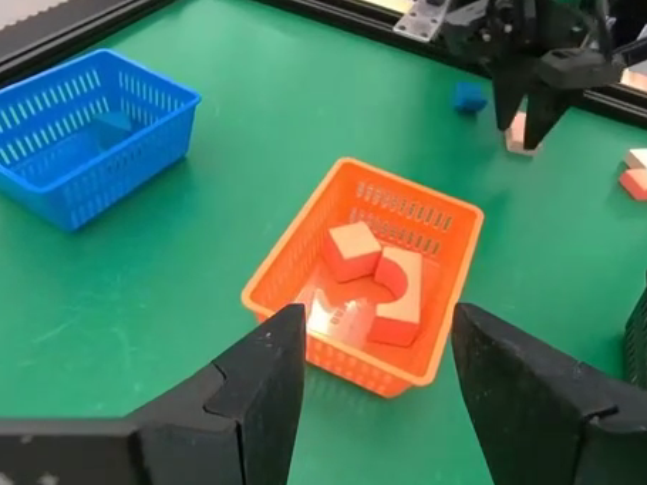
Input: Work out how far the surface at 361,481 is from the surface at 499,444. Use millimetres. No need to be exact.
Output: 194
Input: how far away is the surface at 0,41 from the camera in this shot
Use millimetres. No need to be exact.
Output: 2074
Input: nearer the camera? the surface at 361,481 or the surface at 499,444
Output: surface at 499,444
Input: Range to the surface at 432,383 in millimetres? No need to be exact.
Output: 294
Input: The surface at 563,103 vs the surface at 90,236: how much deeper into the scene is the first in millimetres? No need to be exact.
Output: 57
